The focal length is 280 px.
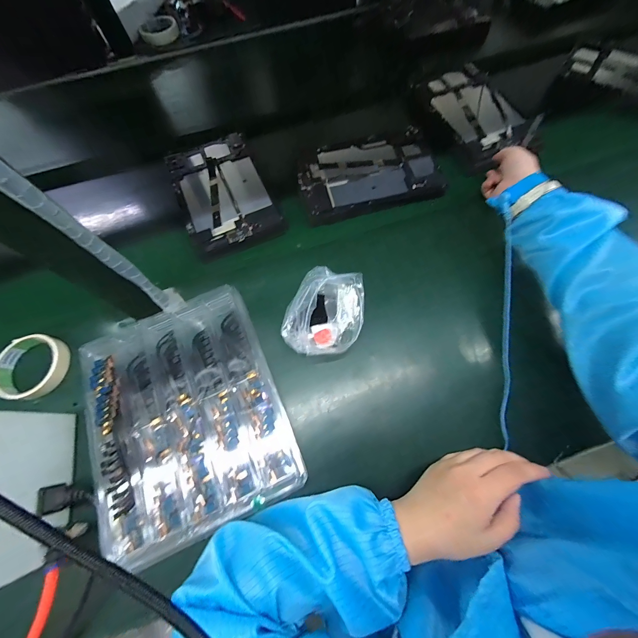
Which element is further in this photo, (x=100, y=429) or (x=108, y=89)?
(x=108, y=89)

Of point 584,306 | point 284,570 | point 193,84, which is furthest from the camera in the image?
point 193,84

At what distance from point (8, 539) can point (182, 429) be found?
17.3 cm

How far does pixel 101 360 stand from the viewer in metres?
0.382

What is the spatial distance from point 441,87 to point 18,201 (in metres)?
0.699

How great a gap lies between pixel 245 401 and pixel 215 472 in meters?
0.083

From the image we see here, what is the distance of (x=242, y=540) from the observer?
25.9 centimetres

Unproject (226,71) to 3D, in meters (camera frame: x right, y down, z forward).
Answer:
(-0.282, -0.750, 0.855)

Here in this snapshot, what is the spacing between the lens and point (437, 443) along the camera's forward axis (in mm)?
340

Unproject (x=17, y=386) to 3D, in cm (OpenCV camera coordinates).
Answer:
(-42.6, 9.6, 39.9)

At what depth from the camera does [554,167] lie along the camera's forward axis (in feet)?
2.748

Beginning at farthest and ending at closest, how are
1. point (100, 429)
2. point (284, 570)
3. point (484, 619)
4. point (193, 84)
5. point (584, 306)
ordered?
point (193, 84) > point (100, 429) > point (584, 306) > point (284, 570) > point (484, 619)

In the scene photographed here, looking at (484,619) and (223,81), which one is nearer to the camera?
(484,619)

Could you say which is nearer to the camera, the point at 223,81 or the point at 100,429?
the point at 100,429

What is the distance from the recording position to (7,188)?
0.688 ft

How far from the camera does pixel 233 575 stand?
239 mm

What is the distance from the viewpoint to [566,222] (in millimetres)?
315

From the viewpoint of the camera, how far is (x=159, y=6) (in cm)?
76.8

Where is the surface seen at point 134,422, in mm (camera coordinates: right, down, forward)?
(-226, 126, 345)

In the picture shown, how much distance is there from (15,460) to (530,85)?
108.4 cm

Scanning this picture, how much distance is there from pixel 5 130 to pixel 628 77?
4.480 ft

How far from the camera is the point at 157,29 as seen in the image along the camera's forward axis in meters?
0.694

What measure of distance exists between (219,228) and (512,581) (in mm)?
522
